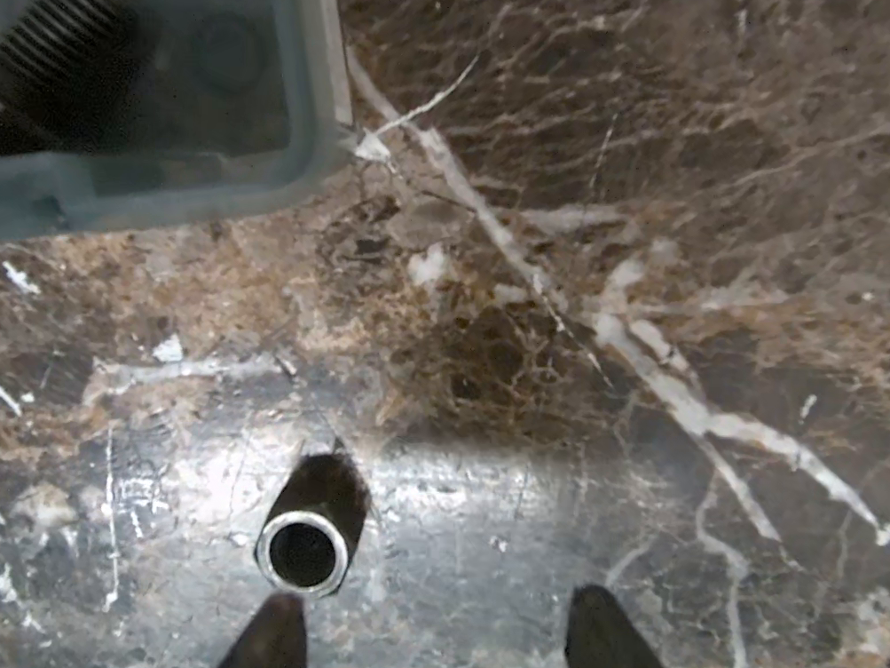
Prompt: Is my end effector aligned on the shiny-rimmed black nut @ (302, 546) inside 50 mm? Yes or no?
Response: yes

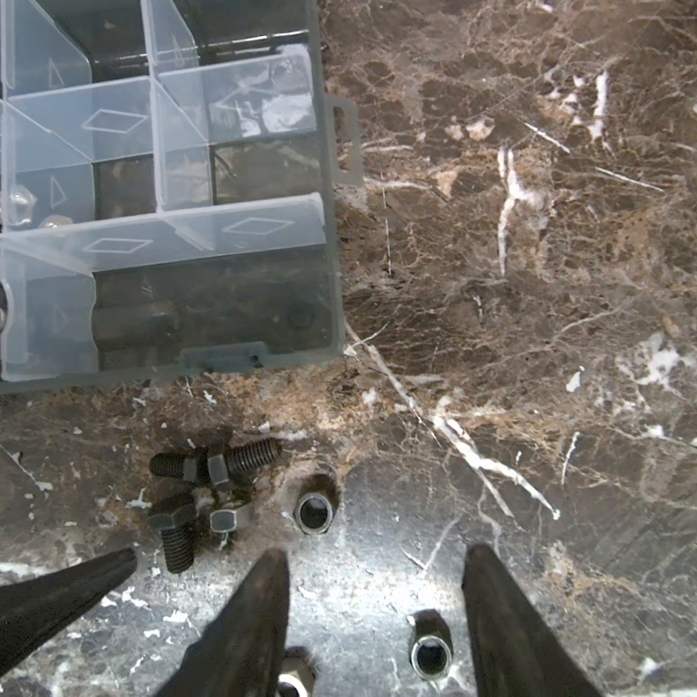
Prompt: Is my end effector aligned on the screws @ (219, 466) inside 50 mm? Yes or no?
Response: no

